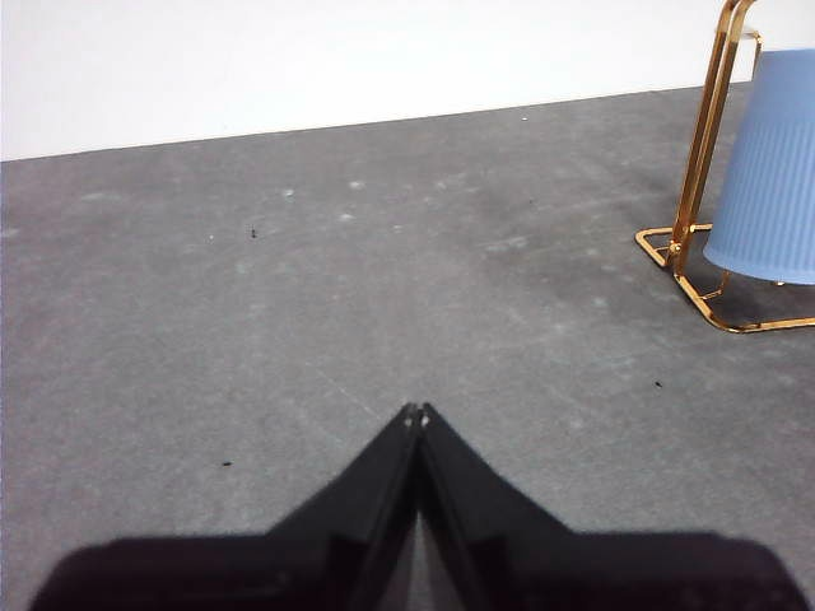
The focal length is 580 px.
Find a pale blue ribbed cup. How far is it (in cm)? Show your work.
Location: (762, 236)
Opposite edges: (759, 60), (759, 278)
Span in the image = 278 - 60 = 218 px
Physical span ≈ 10.9 cm
Distance = focal length · physical span / span in the image = 580 · 10.9 / 218 = 29.0 cm
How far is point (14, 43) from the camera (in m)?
0.601
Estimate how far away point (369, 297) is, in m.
0.386
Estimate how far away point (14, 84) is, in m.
0.620
